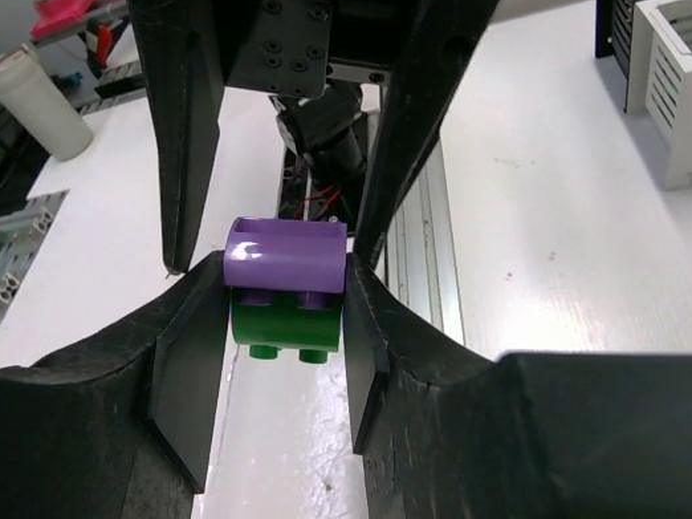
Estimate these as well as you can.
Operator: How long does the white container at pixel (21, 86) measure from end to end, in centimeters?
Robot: approximately 18.9 centimeters
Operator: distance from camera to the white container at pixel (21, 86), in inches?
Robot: approximately 31.1 inches
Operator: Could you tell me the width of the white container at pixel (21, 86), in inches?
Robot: approximately 3.0 inches
